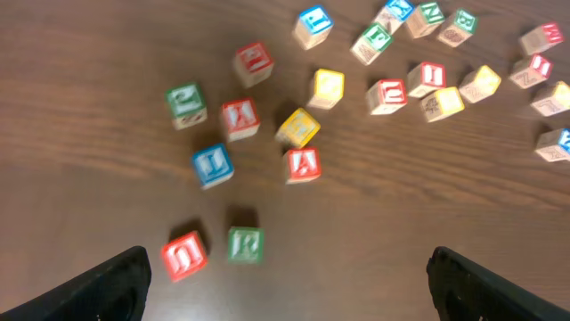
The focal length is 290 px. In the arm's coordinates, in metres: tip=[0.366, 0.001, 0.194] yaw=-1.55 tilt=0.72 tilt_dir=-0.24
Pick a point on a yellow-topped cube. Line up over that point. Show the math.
Yellow-topped cube: at (299, 127)
Spot straight below the gripper: (241, 242)
Gap right in the image ≈ 0.052 m
Gap up in the image ≈ 0.112 m
Image right, in the arm's axes = (cos(yaw), sin(yaw)) = (cos(-1.55), sin(-1.55)) = (0.021, -1.000)
Image up, in the arm's axes = (-sin(yaw), cos(yaw)) = (1.000, 0.021)
Move = gap right · image right + gap up · image up = 0.052 · (0.021, -1.000) + 0.112 · (1.000, 0.021) = (0.113, -0.050) m
Target = tip + move = (0.366, 0.001) + (0.113, -0.050) = (0.479, -0.049) m
Length of the move = √(0.113² + (-0.050)²) = 0.124 m
Lined up before the move (within 0.02 m)? 0.124 ≥ 0.02, so no
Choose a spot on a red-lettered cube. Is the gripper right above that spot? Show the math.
Red-lettered cube: at (184, 258)
Spot straight below the gripper: (241, 242)
Gap right in the image ≈ -0.047 m
Gap up in the image ≈ -0.013 m
Image right, in the arm's axes = (cos(yaw), sin(yaw)) = (cos(-1.55), sin(-1.55)) = (0.021, -1.000)
Image up, in the arm's axes = (-sin(yaw), cos(yaw)) = (1.000, 0.021)
Move = gap right · image right + gap up · image up = -0.047 · (0.021, -1.000) + (-0.013) · (1.000, 0.021) = (-0.014, 0.047) m
Target = tip + move = (0.366, 0.001) + (-0.014, 0.047) = (0.352, 0.048) m
Length of the move = √((-0.014)² + 0.047²) = 0.049 m
Lined up (within 0.02 m)? 0.049 ≥ 0.02, so no
